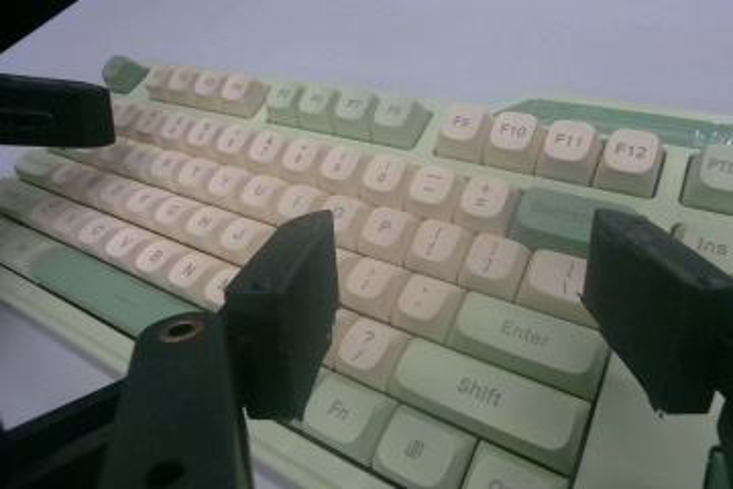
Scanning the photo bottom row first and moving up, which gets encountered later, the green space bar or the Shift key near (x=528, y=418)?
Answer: the green space bar
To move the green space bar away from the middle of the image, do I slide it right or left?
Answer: left
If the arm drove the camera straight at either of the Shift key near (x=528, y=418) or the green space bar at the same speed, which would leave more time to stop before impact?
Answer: the green space bar
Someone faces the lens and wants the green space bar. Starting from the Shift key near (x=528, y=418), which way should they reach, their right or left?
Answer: right
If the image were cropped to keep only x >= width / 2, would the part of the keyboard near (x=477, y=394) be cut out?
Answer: no
